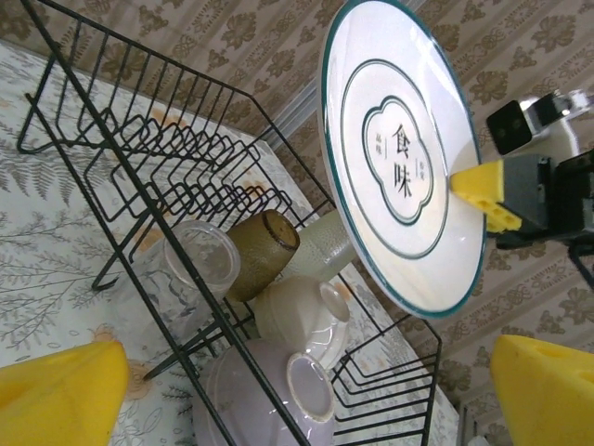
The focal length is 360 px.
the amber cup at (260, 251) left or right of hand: Left.
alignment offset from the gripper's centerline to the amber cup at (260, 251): Left 1.6 in / down 3.9 in.
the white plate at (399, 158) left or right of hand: Right.
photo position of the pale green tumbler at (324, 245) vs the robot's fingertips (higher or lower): Higher.
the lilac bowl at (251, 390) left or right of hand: Left.
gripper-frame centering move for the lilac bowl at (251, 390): Left 1.4 in / down 5.3 in.
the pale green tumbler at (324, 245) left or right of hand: Right.
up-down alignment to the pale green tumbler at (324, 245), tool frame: Down 5.8 in.
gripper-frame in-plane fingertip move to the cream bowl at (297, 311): Left 0.2 in / down 6.2 in.
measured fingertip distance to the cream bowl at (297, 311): 10.3 in.
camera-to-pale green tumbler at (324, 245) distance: 17.5 in.
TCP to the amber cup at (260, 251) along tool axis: 8.8 in.
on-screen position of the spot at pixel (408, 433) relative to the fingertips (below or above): Below.
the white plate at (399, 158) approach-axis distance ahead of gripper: 6.5 in.
